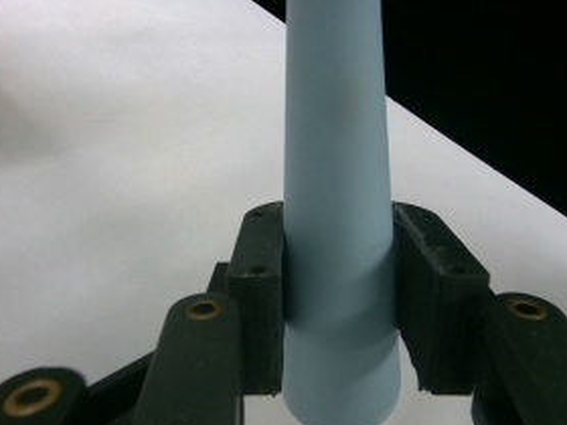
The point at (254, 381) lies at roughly 7.9 cm from the camera.
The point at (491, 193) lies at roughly 37.7 cm from the camera.
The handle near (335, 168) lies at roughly 8.9 cm from the camera.
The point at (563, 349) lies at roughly 5.9 cm from the camera.
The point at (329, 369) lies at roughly 9.2 cm from the camera.
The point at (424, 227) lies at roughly 9.2 cm from the camera.
